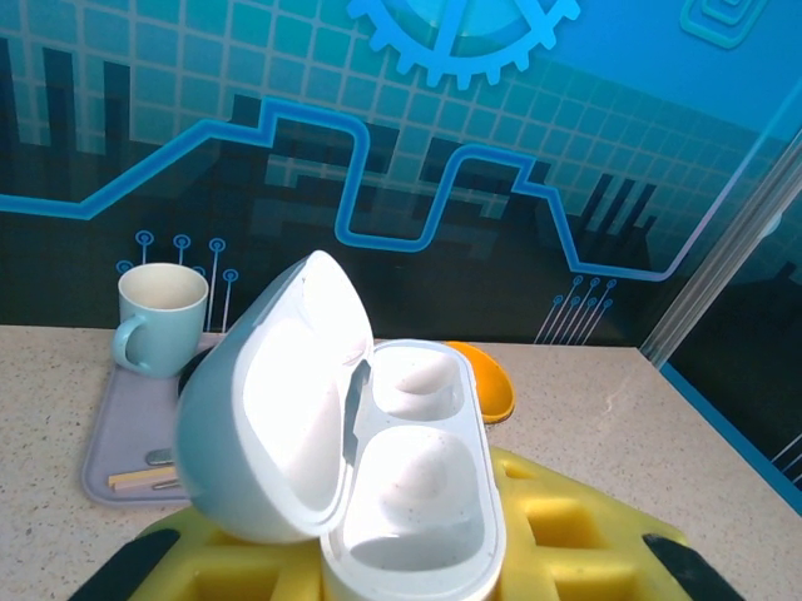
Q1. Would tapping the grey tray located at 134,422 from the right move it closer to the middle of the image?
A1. No

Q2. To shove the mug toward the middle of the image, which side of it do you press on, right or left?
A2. Left

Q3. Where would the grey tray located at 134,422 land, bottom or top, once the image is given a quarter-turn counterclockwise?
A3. Bottom

